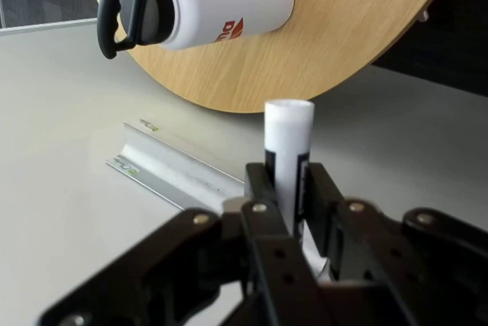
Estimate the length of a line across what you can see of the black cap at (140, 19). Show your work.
Actual span ~ 7.7 cm
Opposite edges: (98, 9), (172, 28)
Span in the image = sqrt((172 - 98)**2 + (28 - 9)**2) = 76 px
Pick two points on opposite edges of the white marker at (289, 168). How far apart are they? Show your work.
Actual span ~ 1.5 cm
Opposite edges: (266, 167), (305, 170)
Span in the image = sqrt((305 - 266)**2 + (170 - 167)**2) = 39 px
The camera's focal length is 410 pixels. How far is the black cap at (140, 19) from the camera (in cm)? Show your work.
Distance = focal length * actual span / span in the image = 410 * 7.7 / 76 = 41.5 cm
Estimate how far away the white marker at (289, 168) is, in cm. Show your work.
Distance = focal length * actual span / span in the image = 410 * 1.5 / 39 = 15.8 cm
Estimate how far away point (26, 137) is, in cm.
59.1
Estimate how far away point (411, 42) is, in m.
1.091
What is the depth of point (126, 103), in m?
0.730
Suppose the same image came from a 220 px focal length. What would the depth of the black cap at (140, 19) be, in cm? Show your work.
Distance = focal length * actual span / span in the image = 220 * 7.7 / 76 = 22.3 cm
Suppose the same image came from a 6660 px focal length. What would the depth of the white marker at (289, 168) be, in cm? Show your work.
Distance = focal length * actual span / span in the image = 6660 * 1.5 / 39 = 256.2 cm
